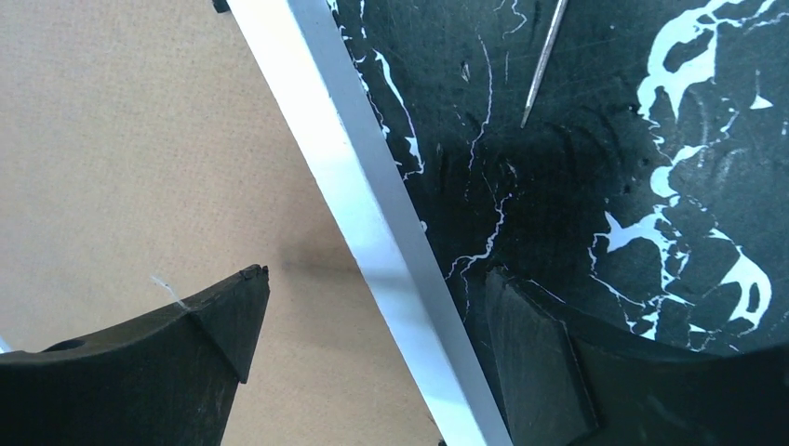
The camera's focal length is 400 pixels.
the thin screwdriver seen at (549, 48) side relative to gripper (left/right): right
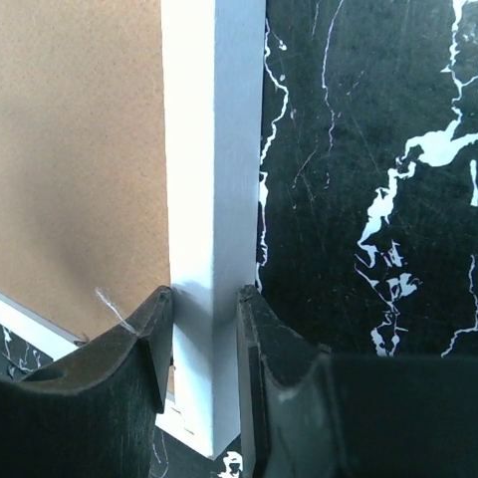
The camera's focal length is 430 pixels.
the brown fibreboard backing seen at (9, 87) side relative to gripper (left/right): left
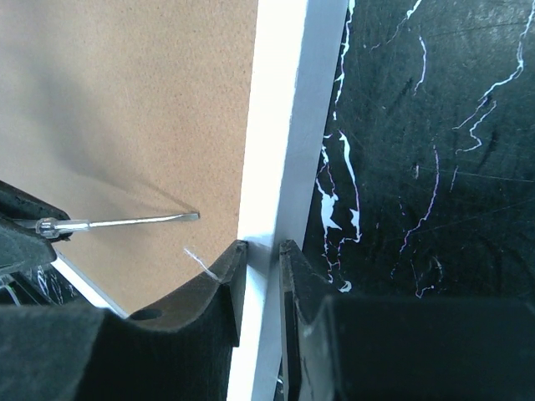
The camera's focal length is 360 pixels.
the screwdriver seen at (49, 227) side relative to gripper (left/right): left
